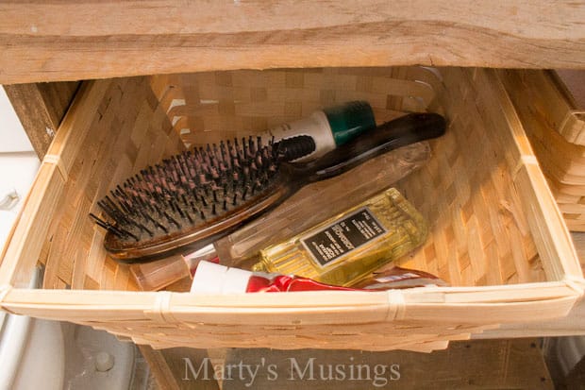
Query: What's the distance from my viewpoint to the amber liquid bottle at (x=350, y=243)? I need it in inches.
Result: It's about 19.6 inches away.
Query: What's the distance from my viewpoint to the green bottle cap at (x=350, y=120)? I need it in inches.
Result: It's about 21.0 inches away.
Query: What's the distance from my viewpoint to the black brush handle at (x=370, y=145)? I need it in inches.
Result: It's about 20.5 inches away.
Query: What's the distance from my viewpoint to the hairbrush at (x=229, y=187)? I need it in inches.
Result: It's about 19.4 inches away.
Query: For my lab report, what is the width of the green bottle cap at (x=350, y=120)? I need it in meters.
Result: Just about 0.029 meters.
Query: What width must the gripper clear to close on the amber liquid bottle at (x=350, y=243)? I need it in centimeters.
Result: The amber liquid bottle at (x=350, y=243): about 4.0 centimeters.
